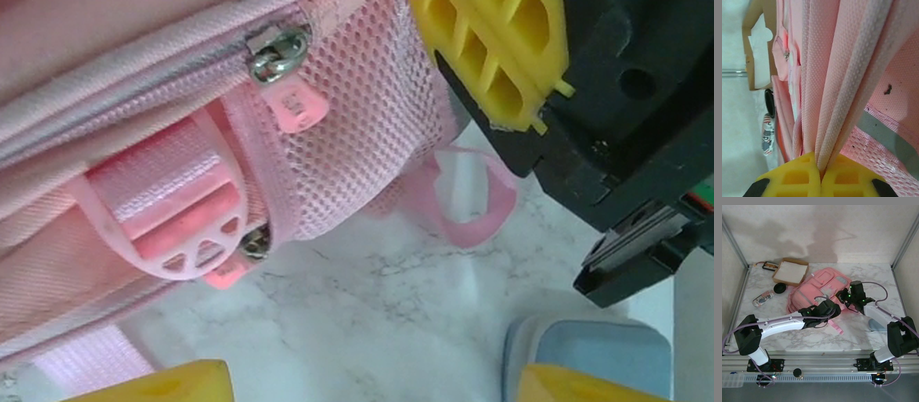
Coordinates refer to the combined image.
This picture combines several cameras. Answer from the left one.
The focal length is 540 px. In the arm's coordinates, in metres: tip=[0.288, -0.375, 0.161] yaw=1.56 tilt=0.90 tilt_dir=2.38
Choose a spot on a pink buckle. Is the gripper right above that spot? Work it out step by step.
Pink buckle: at (172, 237)
Going straight down, the gripper lands at: (126, 323)
Error right in the picture ≈ -0.021 m, after correcting for the viewing angle (in raw pixels, the point is right of the landing spot)
Error up in the picture ≈ 0.028 m
Picture right, in the arm's axes = (cos(yaw), sin(yaw)) = (cos(1.56), sin(1.56)) = (0.011, 1.000)
Picture up, in the arm's axes = (-sin(yaw), cos(yaw)) = (-1.000, 0.011)
Move = error right * picture right + error up * picture up = -0.021 * (0.011, 1.000) + 0.028 * (-1.000, 0.011) = (-0.028, -0.021) m
New position = tip + move = (0.288, -0.375) + (-0.028, -0.021) = (0.260, -0.396) m
Distance to move = sqrt((-0.028)^2 + (-0.021)^2) = 0.035 m
Lined up (within 0.02 m)? 0.035 >= 0.02, so no
